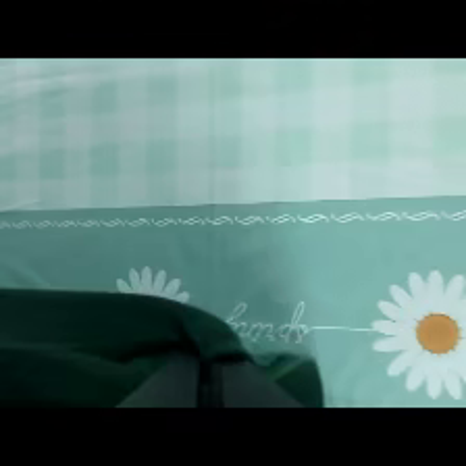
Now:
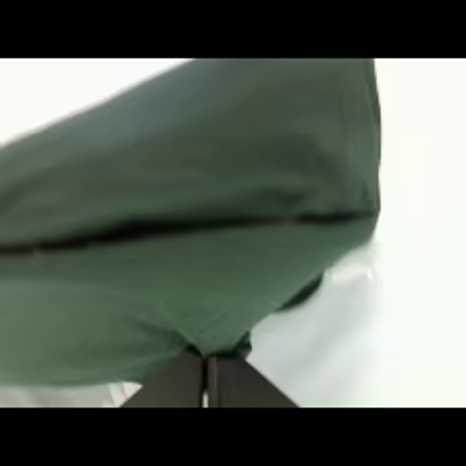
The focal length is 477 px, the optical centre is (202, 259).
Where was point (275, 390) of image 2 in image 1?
on the gripper
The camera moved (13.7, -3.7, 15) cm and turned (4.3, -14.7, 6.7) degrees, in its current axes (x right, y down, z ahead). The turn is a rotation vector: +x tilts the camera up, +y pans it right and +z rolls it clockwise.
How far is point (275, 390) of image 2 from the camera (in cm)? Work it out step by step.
Match in image 1: it moves with the camera, so can't triangulate
Depth by eye ≈ 14.4 cm
